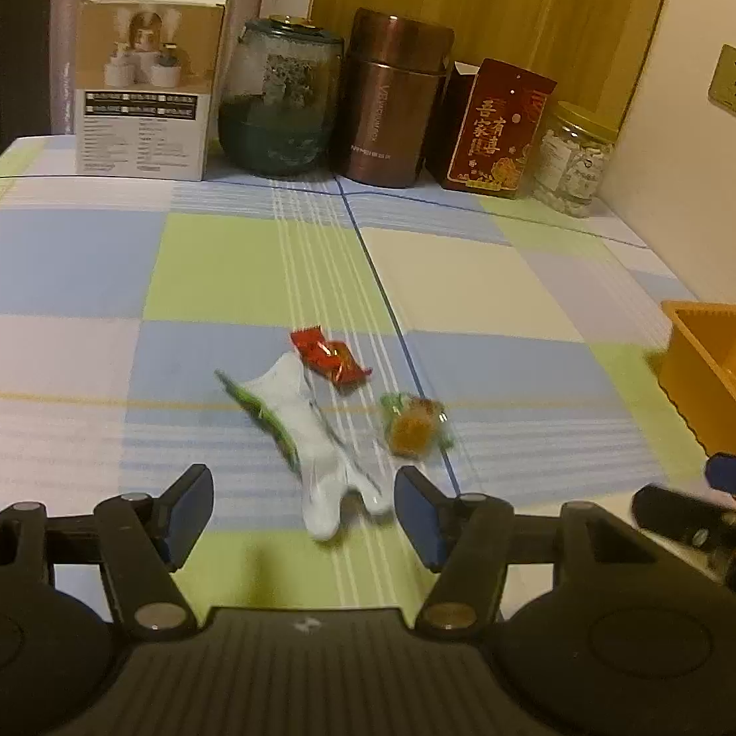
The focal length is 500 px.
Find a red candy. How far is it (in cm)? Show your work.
Pixel: (331, 358)
Endpoints: (294, 330), (361, 379)
Size in the image = √((361 − 294)² + (379 − 330)²) = 83 px
Actual size ≈ 5.1 cm
Distance = focal length × actual size / size in the image = 500 × 5.1 / 83 = 30.7 cm
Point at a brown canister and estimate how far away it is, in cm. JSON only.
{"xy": [398, 56], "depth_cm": 43.6}
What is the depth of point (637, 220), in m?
0.605
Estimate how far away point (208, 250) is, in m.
0.384
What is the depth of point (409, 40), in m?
0.424
